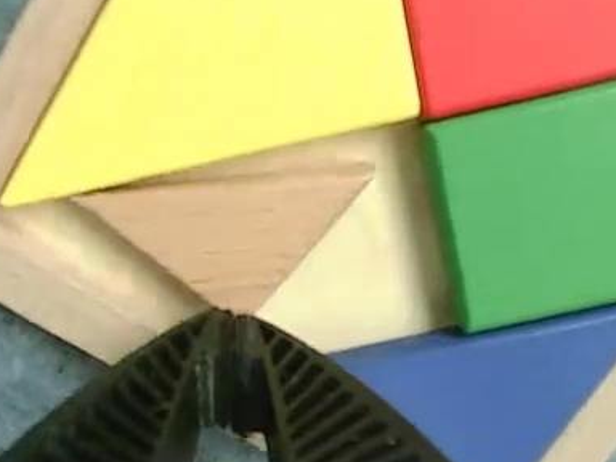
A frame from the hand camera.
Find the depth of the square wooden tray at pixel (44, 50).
It's 108 mm away.

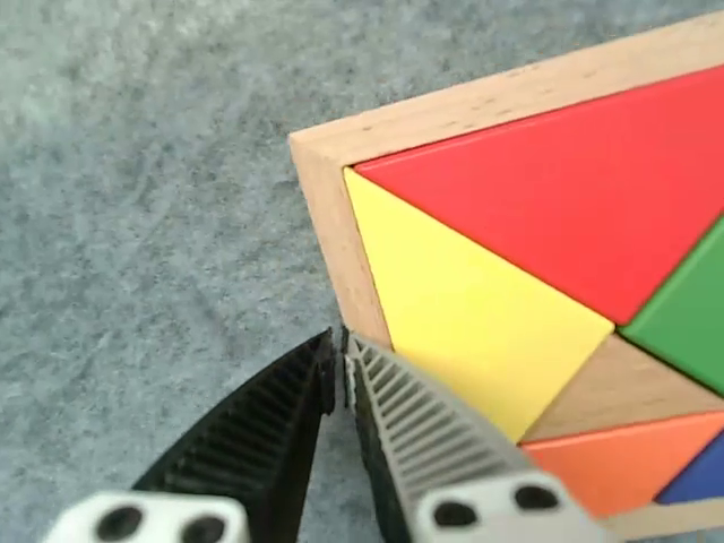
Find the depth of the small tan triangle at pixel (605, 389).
It's 115 mm away.

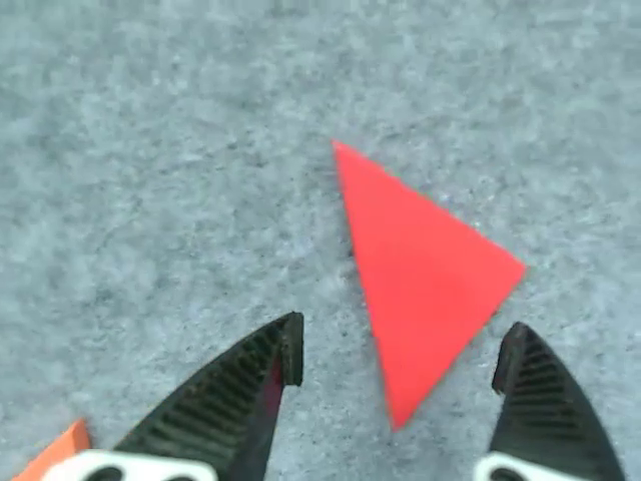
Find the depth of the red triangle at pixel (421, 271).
It's 134 mm away.

